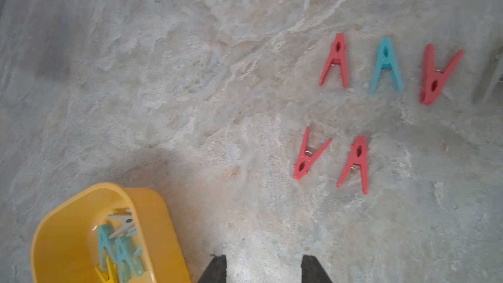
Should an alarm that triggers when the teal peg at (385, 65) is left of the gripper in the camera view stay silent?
Yes.
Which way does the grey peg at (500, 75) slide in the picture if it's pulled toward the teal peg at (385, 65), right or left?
Left.
